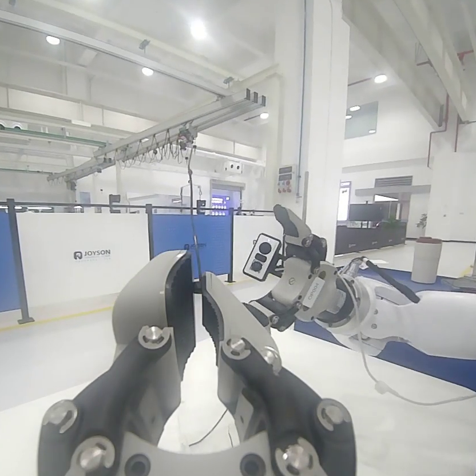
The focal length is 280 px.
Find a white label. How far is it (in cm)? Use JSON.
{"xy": [315, 290], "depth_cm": 30.6}
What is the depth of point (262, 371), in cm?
8.1
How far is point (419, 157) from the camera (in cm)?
574.4
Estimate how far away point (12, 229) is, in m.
2.541
